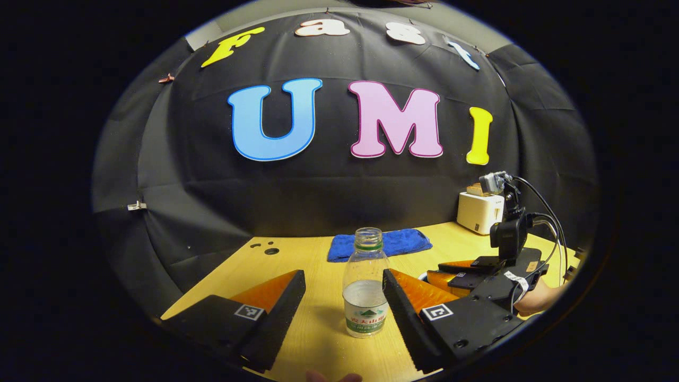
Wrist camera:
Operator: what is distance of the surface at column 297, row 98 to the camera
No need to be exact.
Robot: 0.45 m
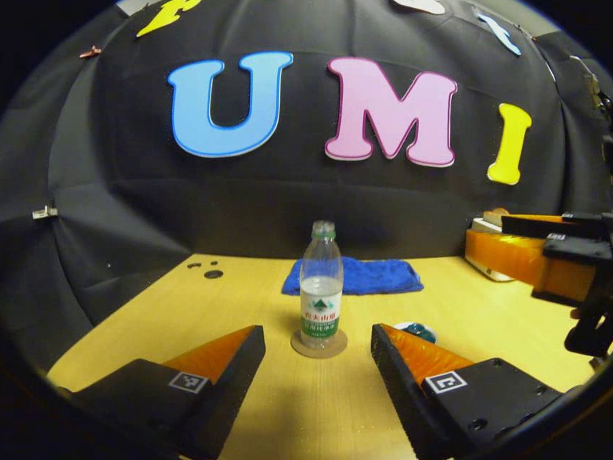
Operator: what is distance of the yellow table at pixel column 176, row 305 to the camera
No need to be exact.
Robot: 0.43 m
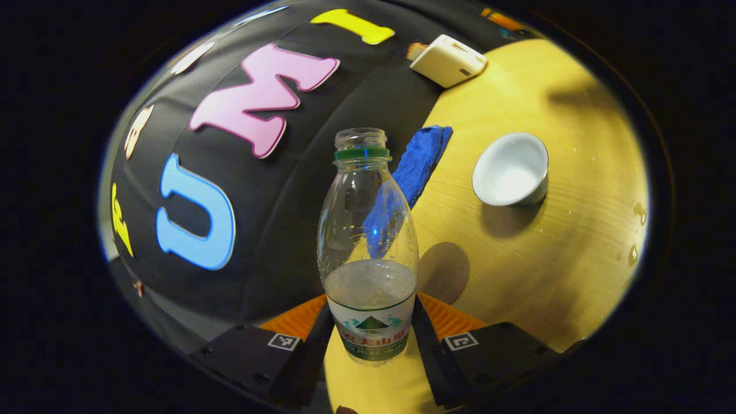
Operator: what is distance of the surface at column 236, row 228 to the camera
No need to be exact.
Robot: 0.38 m
